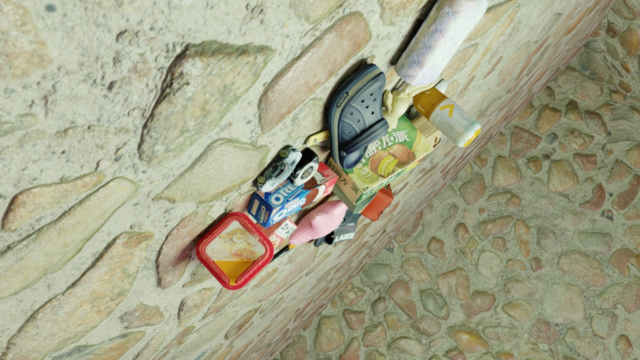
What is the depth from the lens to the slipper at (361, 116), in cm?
86.4
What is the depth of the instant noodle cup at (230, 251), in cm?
86.5
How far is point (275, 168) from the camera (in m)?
0.814
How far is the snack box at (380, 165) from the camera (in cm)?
105.3
